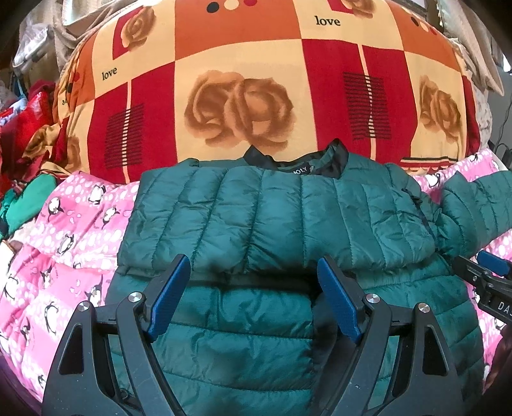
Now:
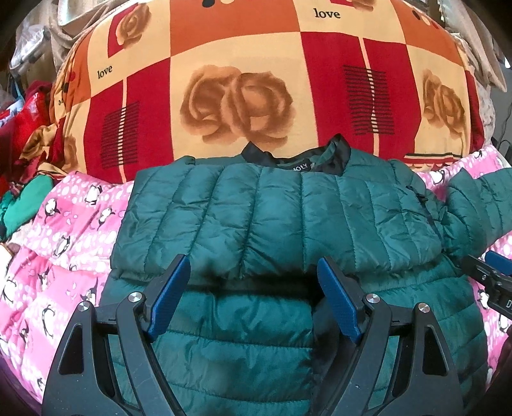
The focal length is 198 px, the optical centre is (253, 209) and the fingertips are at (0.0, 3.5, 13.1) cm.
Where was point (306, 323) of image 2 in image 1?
[307, 316]
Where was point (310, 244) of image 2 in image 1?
[309, 242]
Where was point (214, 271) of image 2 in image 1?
[220, 267]
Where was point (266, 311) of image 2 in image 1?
[269, 304]
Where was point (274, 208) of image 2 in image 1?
[276, 209]
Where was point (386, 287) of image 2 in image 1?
[381, 283]
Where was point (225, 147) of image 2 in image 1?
[228, 150]
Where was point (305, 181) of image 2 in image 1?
[305, 184]
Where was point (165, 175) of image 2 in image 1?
[170, 176]
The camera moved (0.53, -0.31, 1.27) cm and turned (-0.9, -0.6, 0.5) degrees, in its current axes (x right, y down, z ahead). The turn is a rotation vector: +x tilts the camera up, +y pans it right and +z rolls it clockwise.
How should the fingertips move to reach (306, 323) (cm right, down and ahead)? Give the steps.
In image 1: (307, 316)
Lens distortion: too large to triangulate
Depth ≈ 13.7 cm
Right of the camera ≈ 4.3 cm
Down from the camera ≈ 9.2 cm
Offset = (right, down, depth) - fingertips = (4.3, 9.2, 13.7) - (0.0, 3.5, 13.1) = (4.3, 5.7, 0.6) cm
Would closing now pinch that exact spot? no
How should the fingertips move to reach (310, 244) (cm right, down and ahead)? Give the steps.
In image 1: (309, 242)
Lens distortion: small
Without the rotation = (309, 242) rotated by (0.9, 0.6, -0.5) degrees = (311, 238)
Disparity in y = 238 - 244 = -6 px, too small to triangulate
Depth ≈ 16.2 cm
Right of the camera ≈ 4.8 cm
Down from the camera ≈ 3.0 cm
Offset = (right, down, depth) - fingertips = (4.8, 3.0, 16.2) - (0.0, 3.5, 13.1) = (4.8, -0.5, 3.1) cm
Would closing now pinch that exact spot? no
